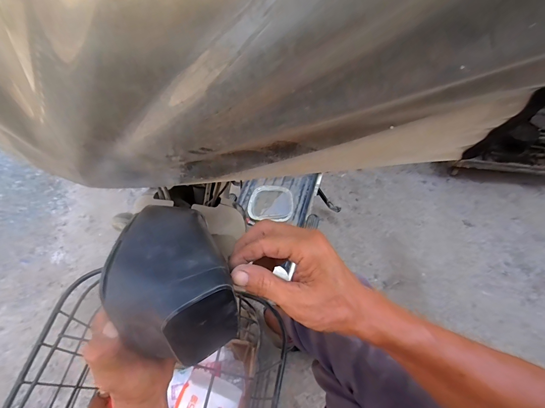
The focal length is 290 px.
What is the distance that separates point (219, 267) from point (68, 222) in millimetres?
1373

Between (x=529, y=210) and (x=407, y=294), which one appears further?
(x=529, y=210)

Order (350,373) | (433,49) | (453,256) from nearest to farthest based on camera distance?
(433,49)
(350,373)
(453,256)

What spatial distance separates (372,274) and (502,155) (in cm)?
86.0

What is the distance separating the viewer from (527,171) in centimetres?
127.4

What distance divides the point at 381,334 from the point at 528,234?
1.369m

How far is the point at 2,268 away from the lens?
3.937ft

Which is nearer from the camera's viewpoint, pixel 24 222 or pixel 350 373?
pixel 350 373

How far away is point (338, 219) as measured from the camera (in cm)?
129.2

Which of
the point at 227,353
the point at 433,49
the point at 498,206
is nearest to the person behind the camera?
the point at 433,49

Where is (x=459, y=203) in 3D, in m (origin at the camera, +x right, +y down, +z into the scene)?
(0.839, -0.003, 1.315)

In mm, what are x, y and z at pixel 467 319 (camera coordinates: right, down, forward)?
(710, 420, 1065)

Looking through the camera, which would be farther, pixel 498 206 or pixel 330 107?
pixel 498 206

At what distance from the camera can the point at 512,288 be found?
111.2 centimetres

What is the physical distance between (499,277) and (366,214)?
21.67 inches

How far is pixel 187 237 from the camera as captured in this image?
26.8 cm

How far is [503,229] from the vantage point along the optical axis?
48.86 inches

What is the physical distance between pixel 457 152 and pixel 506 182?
4.582 feet

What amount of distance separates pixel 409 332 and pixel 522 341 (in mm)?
1114

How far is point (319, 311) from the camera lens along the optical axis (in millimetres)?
254

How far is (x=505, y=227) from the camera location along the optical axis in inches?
48.97

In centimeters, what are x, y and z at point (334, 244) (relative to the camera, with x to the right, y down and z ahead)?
(25.5, 16.8, 120.9)

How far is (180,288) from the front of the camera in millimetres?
231
